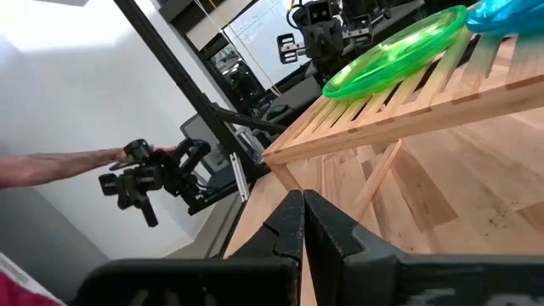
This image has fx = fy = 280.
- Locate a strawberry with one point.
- not in frame
